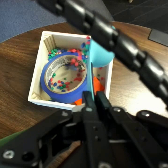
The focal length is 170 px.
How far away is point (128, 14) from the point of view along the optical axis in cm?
156.4

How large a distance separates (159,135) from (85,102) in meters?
0.057

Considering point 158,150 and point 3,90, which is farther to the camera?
point 3,90

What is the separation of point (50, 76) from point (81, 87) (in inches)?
3.08

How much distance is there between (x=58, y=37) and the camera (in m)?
0.317

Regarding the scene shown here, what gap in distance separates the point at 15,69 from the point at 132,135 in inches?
12.38

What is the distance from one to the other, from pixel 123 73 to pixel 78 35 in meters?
0.121

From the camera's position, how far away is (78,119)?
12.4cm

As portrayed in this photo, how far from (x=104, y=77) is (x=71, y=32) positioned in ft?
0.415

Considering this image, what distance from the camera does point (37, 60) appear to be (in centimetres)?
29.3

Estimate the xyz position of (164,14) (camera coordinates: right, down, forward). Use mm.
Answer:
(681, -597, 1578)

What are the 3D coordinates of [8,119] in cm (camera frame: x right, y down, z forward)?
(-15.1, 7.1, 32.8)

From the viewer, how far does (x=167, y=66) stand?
362mm

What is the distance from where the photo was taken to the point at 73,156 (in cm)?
8.5

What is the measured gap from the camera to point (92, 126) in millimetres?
100

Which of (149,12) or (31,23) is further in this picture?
(149,12)

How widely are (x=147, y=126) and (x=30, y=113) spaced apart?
0.261m

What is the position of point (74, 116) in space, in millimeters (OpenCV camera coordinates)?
(-7, 24, 126)

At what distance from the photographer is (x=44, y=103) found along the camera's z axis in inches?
11.20

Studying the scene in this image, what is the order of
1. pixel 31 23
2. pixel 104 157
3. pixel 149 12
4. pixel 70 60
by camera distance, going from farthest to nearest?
1. pixel 149 12
2. pixel 31 23
3. pixel 70 60
4. pixel 104 157

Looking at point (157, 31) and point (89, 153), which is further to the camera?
point (157, 31)

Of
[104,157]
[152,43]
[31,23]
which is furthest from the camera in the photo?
[31,23]

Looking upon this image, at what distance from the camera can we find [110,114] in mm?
126
